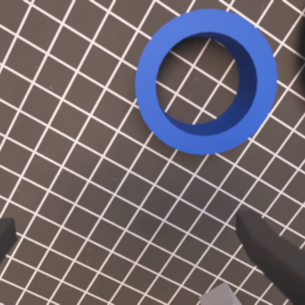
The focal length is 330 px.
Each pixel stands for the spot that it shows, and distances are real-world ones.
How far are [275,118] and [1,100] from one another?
0.246 m

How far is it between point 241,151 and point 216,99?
0.055 metres

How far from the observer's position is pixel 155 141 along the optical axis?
30.1 cm

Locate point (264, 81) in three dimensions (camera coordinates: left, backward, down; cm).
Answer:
(-8.4, -24.1, -5.3)

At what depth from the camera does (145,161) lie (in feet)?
1.003

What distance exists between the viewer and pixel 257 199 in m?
0.320

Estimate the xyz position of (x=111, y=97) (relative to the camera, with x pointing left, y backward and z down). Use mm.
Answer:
(36, -288, -49)

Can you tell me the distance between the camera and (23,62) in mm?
278

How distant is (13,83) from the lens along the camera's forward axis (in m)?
0.282

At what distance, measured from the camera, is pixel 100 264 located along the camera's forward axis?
0.334 meters

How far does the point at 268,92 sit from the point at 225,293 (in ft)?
0.681

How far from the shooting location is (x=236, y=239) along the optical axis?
1.088 feet

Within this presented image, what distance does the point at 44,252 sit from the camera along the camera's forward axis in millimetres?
328

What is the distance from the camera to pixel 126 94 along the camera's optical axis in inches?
11.34

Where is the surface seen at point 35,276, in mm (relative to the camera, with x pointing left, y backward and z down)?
(120, -336, 128)

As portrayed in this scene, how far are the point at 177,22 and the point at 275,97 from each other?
12.2 centimetres
